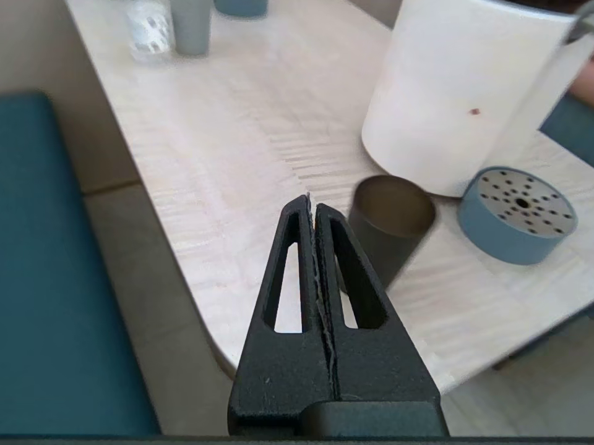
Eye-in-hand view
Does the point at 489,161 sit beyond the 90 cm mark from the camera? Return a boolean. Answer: false
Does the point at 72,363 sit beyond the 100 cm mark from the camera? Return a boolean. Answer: false
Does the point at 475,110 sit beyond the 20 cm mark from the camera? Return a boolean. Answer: true
